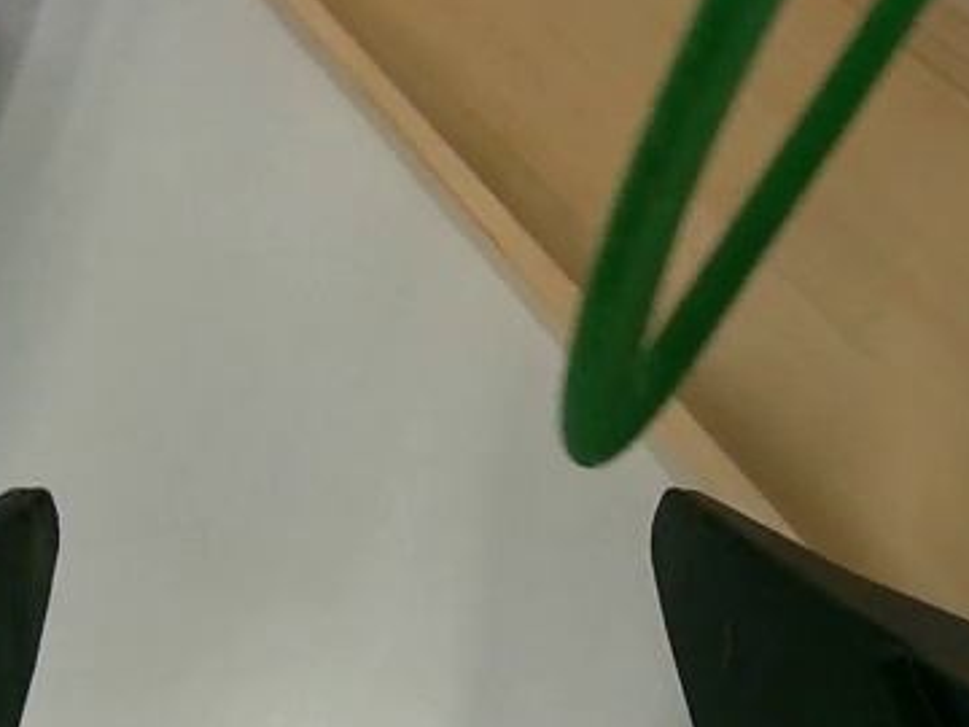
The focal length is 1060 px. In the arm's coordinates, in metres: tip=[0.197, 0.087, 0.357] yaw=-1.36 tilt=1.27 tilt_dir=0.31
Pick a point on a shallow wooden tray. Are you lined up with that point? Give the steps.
Shallow wooden tray: pixel (919, 313)
Going straight down, the gripper lands at: (604, 708)
Error right in the image ≈ 0.153 m
Error up in the image ≈ 0.162 m
Image right, in the arm's axes = (cos(yaw), sin(yaw)) = (cos(-1.36), sin(-1.36)) = (0.209, -0.978)
Image up, in the arm's axes = (-sin(yaw), cos(yaw)) = (0.978, 0.209)
Move = error right × image right + error up × image up = 0.153 × (0.209, -0.978) + 0.162 × (0.978, 0.209) = (0.190, -0.116) m
Target = tip + move = (0.197, 0.087) + (0.190, -0.116) = (0.387, -0.029) m
Distance to move = √(0.190² + (-0.116)²) = 0.223 m
Lined up (within 0.02 m)? 0.223 ≥ 0.02, so no
